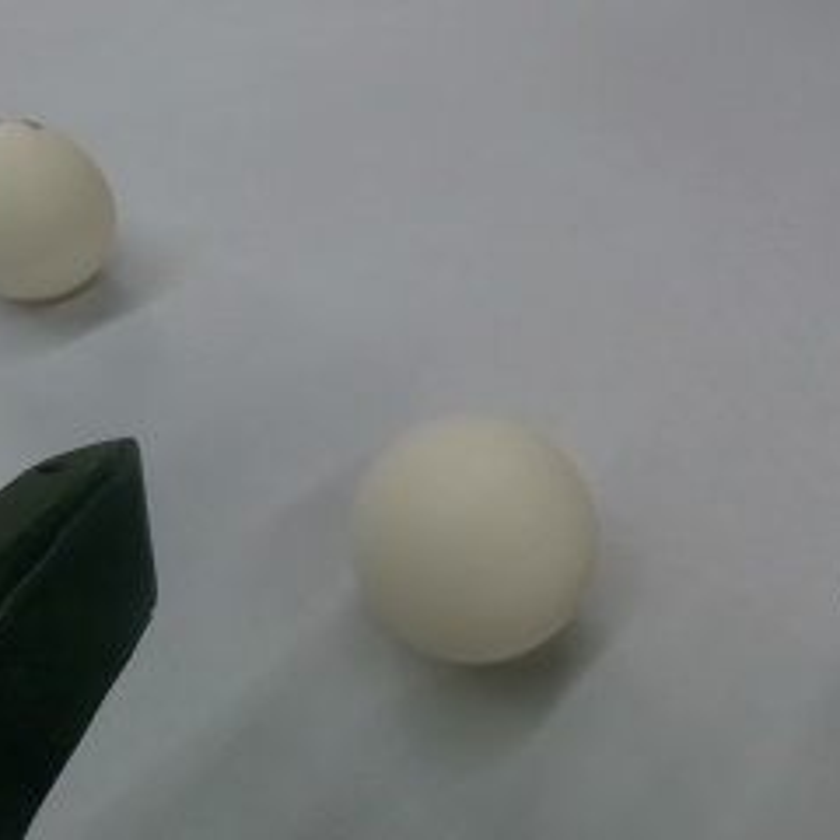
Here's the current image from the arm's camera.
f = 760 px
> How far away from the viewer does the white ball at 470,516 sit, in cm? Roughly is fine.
11 centimetres
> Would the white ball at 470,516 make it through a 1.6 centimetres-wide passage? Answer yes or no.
no
